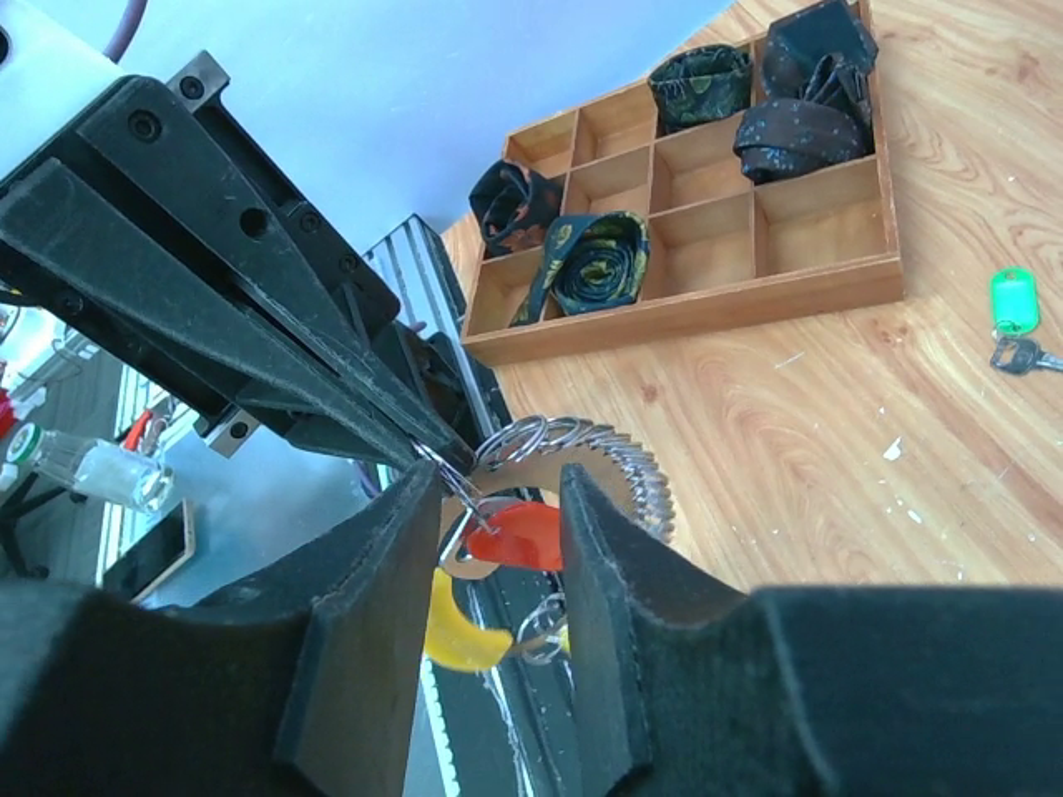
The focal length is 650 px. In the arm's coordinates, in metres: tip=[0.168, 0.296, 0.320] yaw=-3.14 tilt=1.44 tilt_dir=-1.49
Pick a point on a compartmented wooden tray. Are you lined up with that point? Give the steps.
Compartmented wooden tray: at (761, 248)
Going straight down, the gripper lands at: (543, 509)
Error right in the picture ≈ 0.051 m
Error up in the picture ≈ 0.277 m
Picture right, in the arm's axes = (cos(yaw), sin(yaw)) = (cos(-3.14), sin(-3.14)) = (-1.000, -0.002)
Picture up, in the arm's axes = (-sin(yaw), cos(yaw)) = (0.002, -1.000)
Move = error right · picture right + error up · picture up = 0.051 · (-1.000, -0.002) + 0.277 · (0.002, -1.000) = (-0.050, -0.277) m
Target = tip + move = (0.168, 0.296) + (-0.050, -0.277) = (0.118, 0.019) m
Distance to move = √((-0.050)² + (-0.277)²) = 0.281 m
Lined up (within 0.02 m)? 0.281 ≥ 0.02, so no
